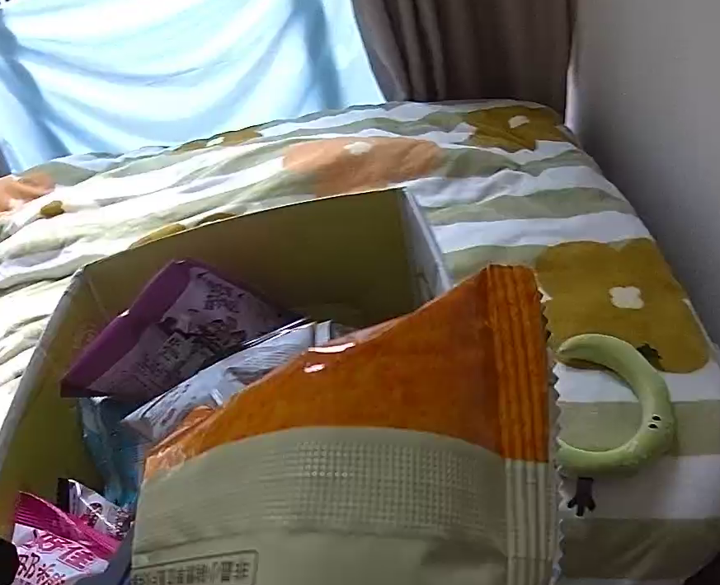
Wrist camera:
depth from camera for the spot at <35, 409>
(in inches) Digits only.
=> 10.4
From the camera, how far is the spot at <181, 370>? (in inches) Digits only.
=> 11.3
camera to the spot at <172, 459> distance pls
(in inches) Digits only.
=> 3.4
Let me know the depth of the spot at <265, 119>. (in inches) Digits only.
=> 59.2
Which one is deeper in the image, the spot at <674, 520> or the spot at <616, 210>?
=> spot at <616, 210>
